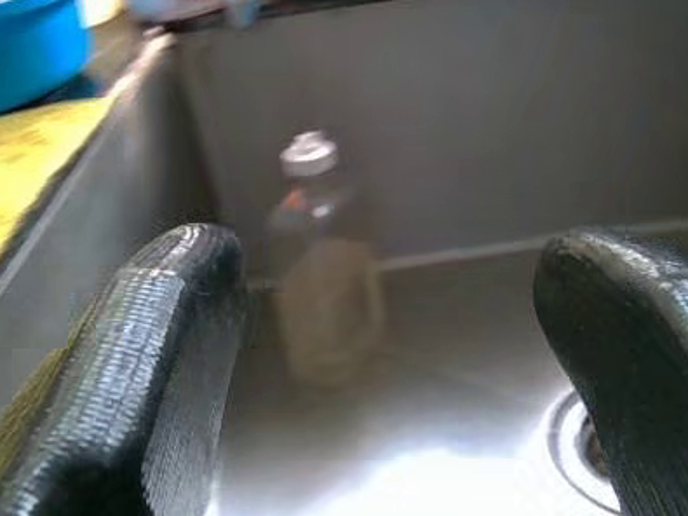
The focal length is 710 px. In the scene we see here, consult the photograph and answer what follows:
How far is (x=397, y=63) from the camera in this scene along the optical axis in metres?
0.492

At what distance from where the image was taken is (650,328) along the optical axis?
2.88 inches

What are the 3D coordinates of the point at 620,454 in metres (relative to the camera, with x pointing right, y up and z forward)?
(0.032, -0.022, 0.082)

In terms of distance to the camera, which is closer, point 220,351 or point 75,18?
point 220,351

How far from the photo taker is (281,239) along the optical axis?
443 mm

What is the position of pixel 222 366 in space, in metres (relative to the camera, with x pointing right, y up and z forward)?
(-0.015, -0.013, 0.088)

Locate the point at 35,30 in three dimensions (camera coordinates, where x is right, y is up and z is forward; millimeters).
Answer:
(-151, 112, 338)

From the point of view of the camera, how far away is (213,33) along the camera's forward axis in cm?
47.5

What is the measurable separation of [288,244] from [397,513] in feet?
0.555

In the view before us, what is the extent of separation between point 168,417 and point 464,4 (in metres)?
0.457

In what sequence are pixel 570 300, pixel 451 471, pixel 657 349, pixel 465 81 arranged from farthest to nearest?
pixel 465 81 → pixel 451 471 → pixel 570 300 → pixel 657 349

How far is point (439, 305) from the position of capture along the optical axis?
54.6cm

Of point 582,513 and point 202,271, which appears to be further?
point 582,513

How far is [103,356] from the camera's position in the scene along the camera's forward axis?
0.064m

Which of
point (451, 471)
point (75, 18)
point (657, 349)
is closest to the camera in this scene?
point (657, 349)

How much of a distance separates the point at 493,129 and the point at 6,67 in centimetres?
33.5

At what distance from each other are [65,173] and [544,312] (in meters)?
0.240

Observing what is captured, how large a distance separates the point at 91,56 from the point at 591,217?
395 millimetres

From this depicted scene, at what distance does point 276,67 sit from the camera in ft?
1.604

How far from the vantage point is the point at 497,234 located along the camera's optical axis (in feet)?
1.888

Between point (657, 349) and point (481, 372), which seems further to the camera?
point (481, 372)

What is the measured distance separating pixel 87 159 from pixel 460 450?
0.278 m

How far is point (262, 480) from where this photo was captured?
0.440 m
